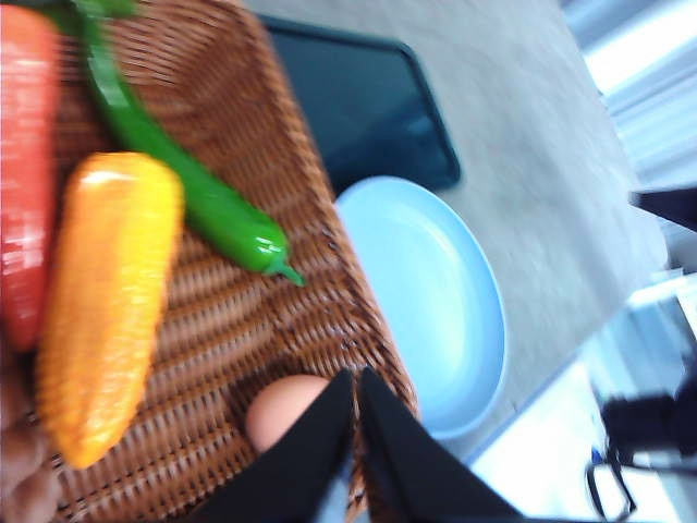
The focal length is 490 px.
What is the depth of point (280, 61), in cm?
39.0
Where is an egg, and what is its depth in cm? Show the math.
Location: (277, 408)
Opposite edges: (249, 439), (305, 375)
Apparent span = √((305 - 249)² + (439 - 375)²) = 85 px
Physical span ≈ 4.3 cm
Depth = focal length × physical span / apparent span = 490 × 4.3 / 85 = 24.8 cm
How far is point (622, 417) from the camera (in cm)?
52.4
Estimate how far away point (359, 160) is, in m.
0.415
